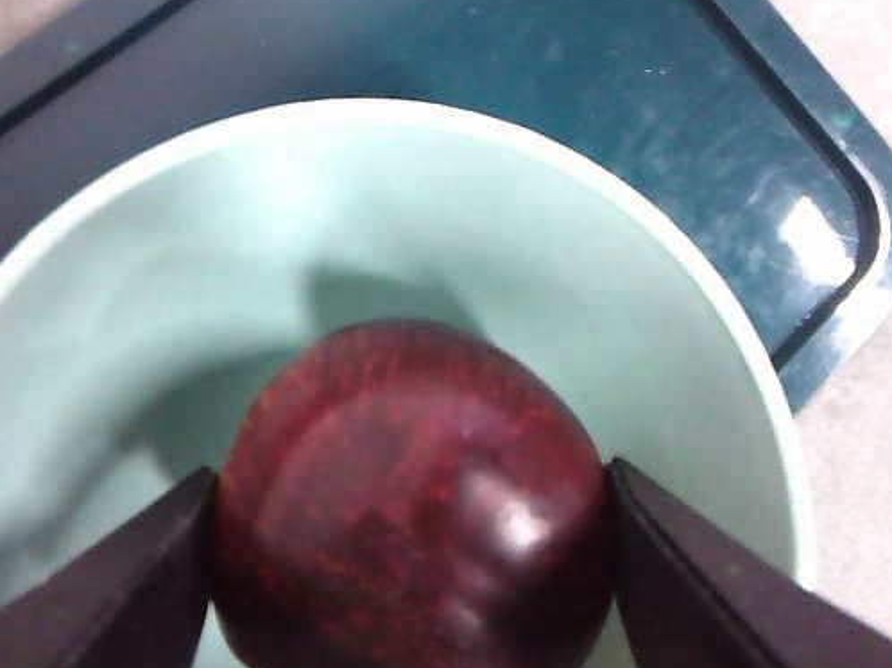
Counting only the direction the gripper points, the dark tray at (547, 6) is ahead of the jaw tips by 3.7 in.
Counting only the direction the gripper points, the mint-green bowl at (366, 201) is ahead of the jaw tips by 1.2 in.
To aim the arm at the mint-green bowl, jog it 0.4 in to the left and 1.4 in up.
In its own frame, the gripper should go toward the dark tray by 1.2 in to the right and 2.6 in up.
Right now, the dark maroon plum is 1.1 in from the gripper tips.
